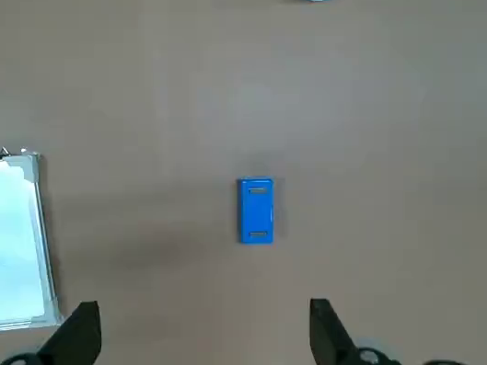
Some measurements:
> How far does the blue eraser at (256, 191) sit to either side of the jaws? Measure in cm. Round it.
About 5cm right.
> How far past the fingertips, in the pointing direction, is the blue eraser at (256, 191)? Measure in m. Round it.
0.43m or so.
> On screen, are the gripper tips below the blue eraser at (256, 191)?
Yes.
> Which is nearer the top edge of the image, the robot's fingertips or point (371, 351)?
The robot's fingertips are nearer the top of the image than point (371, 351).
